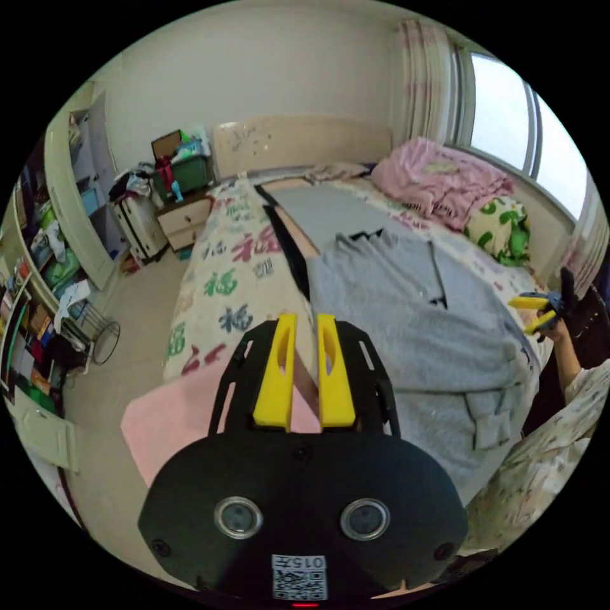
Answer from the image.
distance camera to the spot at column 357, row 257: 69.3 cm
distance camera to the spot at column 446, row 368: 39.8 cm
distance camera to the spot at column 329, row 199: 123.3 cm
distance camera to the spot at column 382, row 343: 46.6 cm
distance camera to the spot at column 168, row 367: 43.5 cm
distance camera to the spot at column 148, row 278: 183.6 cm
